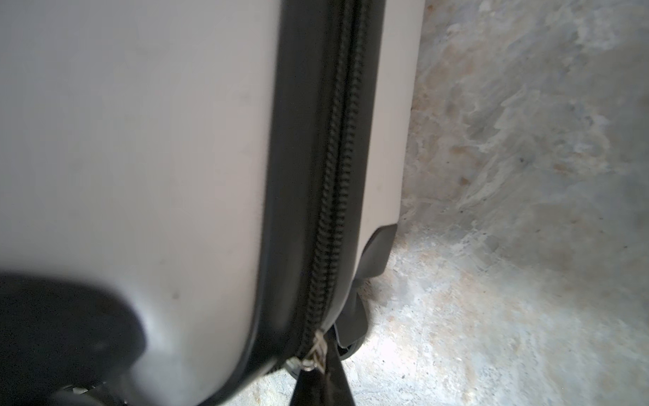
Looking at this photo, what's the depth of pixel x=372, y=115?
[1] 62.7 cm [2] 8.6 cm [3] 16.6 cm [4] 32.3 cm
[2]
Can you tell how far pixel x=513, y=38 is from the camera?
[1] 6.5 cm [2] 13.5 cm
[2]
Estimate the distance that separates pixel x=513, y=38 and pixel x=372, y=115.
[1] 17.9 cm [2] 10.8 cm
[2]
